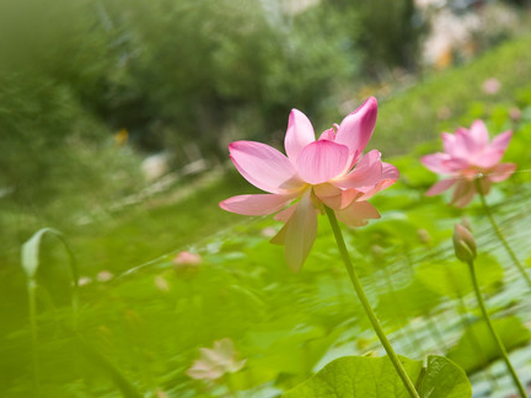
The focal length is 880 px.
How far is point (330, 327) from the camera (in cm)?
107.3
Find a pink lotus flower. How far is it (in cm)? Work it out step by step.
Position in the image: (312, 177)
Edges: (224, 209), (376, 150)
Span in pixels = √((376 - 224)² + (209 - 150)²) = 163 px
Physical span ≈ 17.5 cm
Depth = focal length · physical span / span in pixels = 880 · 17.5 / 163 = 94.5 cm
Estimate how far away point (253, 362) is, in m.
1.013
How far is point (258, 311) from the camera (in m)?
1.026
